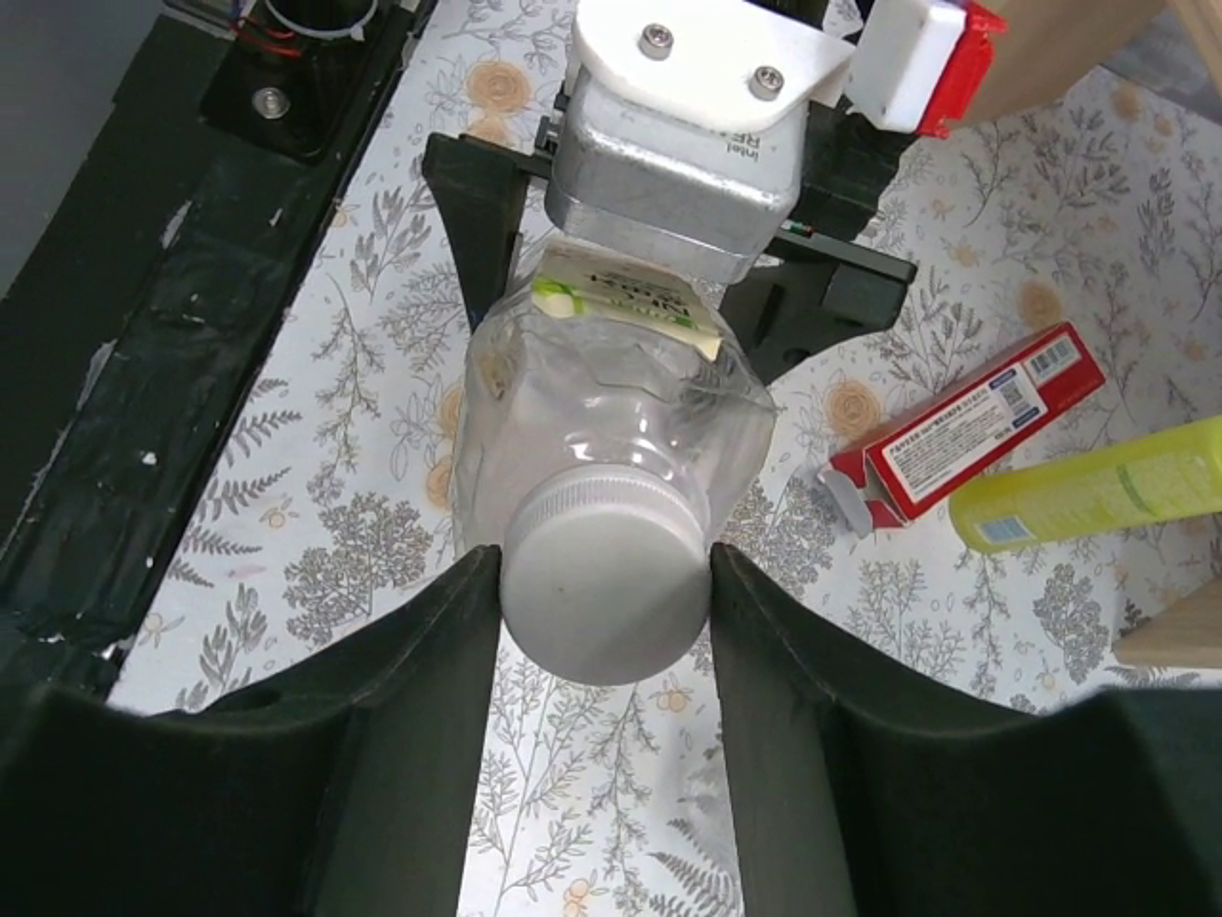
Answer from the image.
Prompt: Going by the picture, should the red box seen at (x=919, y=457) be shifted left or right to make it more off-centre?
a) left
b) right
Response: b

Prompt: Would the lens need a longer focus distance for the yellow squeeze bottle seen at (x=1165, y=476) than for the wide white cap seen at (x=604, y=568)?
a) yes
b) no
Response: a

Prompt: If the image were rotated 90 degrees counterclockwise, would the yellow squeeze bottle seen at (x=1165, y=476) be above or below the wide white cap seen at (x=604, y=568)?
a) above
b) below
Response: a

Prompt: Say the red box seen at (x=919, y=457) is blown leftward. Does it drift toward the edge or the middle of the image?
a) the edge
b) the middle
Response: b

